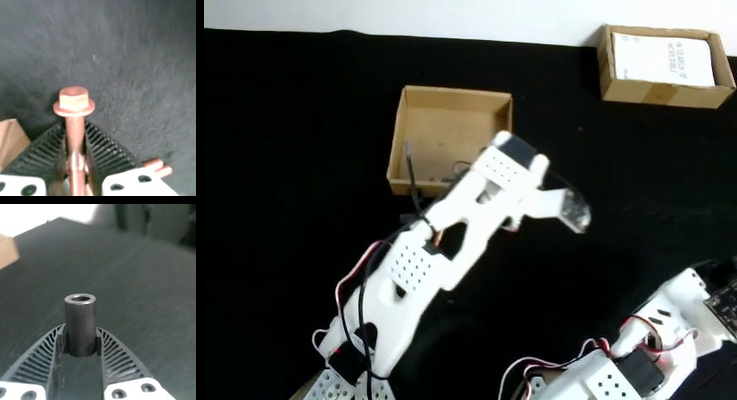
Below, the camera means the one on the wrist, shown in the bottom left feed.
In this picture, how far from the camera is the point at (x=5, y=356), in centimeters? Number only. 23.1
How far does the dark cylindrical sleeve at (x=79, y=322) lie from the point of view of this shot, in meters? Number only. 0.114
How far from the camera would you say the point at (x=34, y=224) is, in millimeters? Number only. 533
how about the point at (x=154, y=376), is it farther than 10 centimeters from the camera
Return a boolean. True
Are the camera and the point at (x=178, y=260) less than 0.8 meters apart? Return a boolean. True
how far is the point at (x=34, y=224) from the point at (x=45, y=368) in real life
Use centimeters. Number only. 53.7
